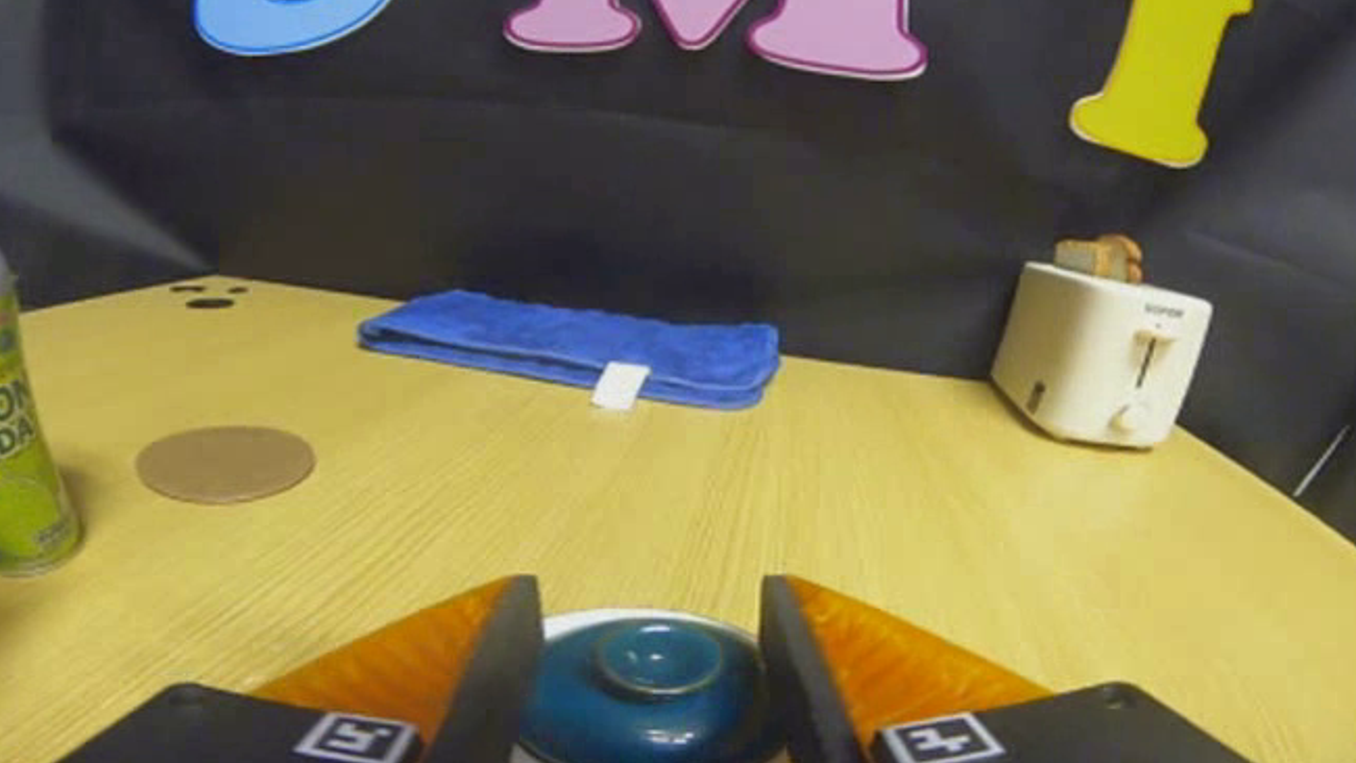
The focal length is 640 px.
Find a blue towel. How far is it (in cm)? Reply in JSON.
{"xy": [545, 342], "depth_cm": 50.2}
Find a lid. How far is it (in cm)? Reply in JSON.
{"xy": [647, 718], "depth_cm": 11.2}
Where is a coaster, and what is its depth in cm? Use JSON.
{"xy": [230, 463], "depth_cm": 25.7}
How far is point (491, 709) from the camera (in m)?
0.09
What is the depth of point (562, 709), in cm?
11.5
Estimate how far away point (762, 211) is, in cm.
53.5
